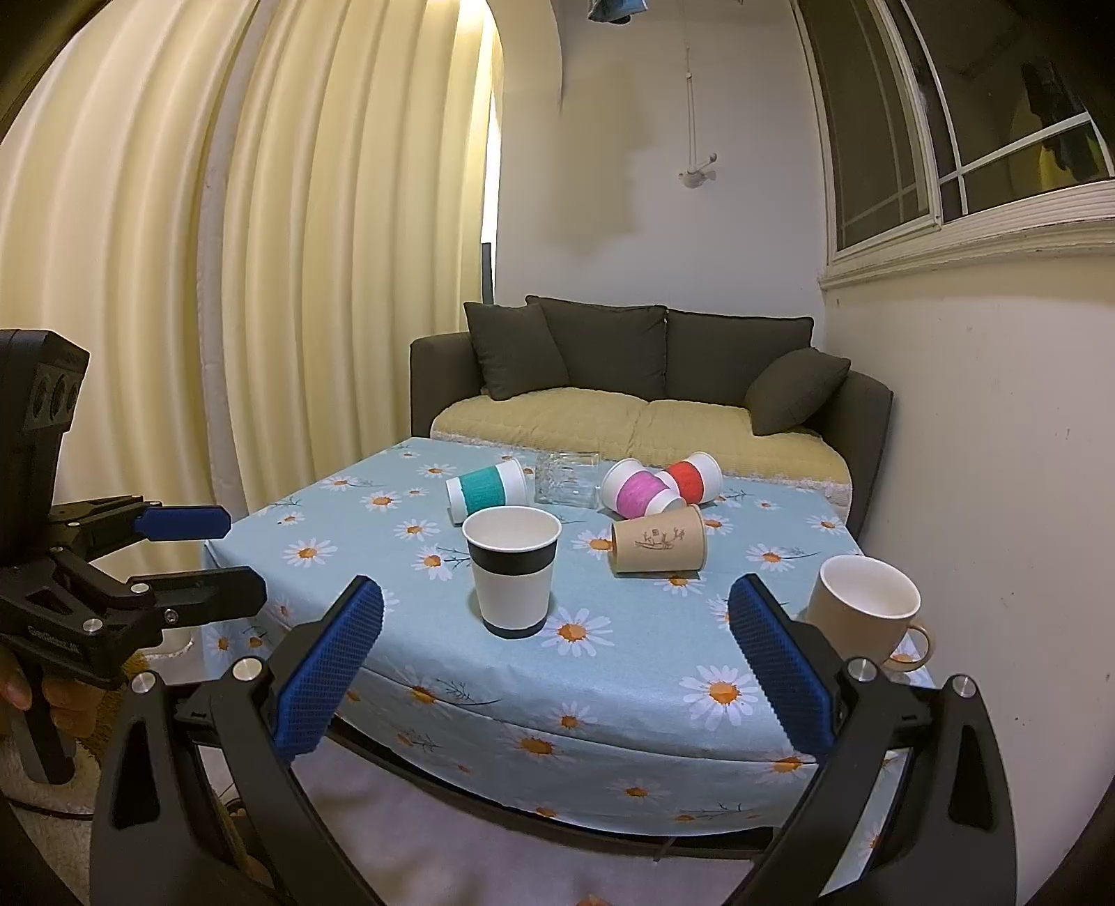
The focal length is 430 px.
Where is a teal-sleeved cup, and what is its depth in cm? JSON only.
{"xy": [497, 486], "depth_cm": 50.4}
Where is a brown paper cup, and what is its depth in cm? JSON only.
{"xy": [667, 542], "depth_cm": 39.9}
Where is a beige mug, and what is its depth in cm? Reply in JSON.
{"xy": [849, 580], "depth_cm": 30.6}
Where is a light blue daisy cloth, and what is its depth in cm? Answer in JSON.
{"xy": [633, 718], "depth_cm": 26.4}
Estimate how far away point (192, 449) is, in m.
0.70
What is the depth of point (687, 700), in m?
0.26
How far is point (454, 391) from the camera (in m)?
1.27
